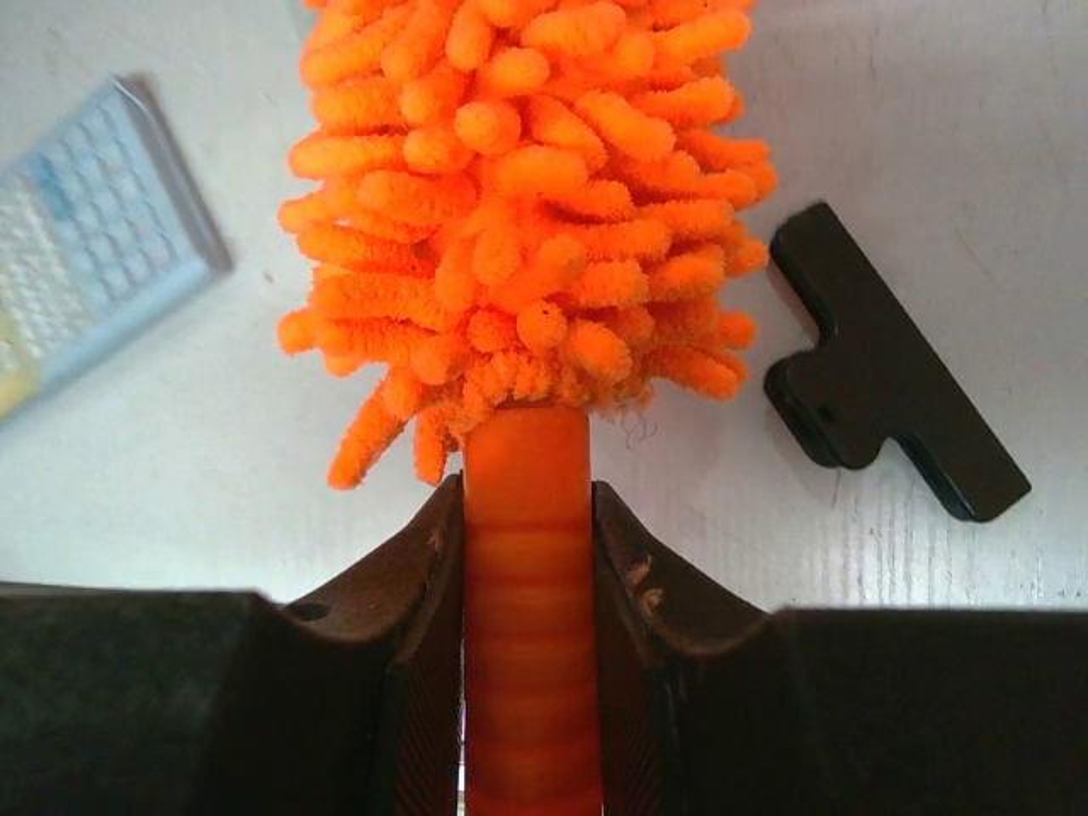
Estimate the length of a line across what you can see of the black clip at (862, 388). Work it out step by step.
True span: about 4.4 cm
Opposite edges: (796, 437), (927, 343)
Apparent span = sqrt((927 - 796)^2 + (437 - 343)^2) = 161 px
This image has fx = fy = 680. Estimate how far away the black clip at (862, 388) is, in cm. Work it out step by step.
Depth = focal length * true span / apparent span = 680 * 4.4 / 161 = 18.6 cm
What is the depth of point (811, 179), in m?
0.196
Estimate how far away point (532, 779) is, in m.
0.113
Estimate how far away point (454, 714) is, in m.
0.102
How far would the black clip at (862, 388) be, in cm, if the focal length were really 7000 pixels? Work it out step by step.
Depth = focal length * true span / apparent span = 7000 * 4.4 / 161 = 191.3 cm
